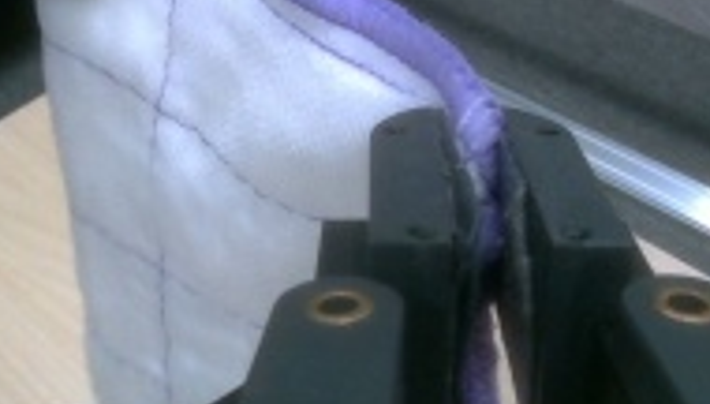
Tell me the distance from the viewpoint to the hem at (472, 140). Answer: 10.2 centimetres.
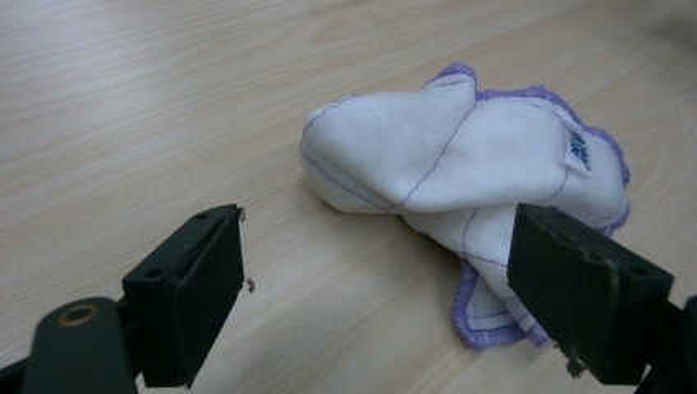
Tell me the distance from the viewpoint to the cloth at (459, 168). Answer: 13.1 centimetres.
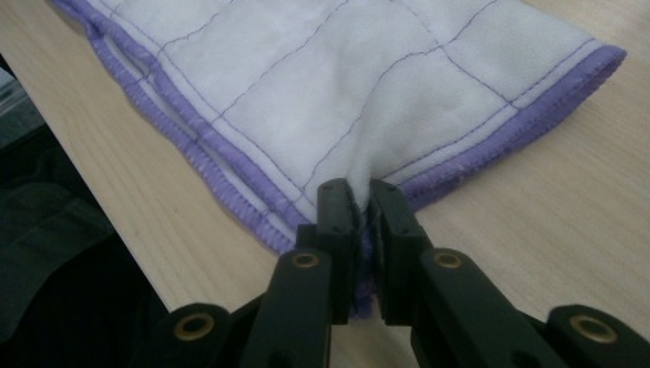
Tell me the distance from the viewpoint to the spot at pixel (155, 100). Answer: 13.9 centimetres.
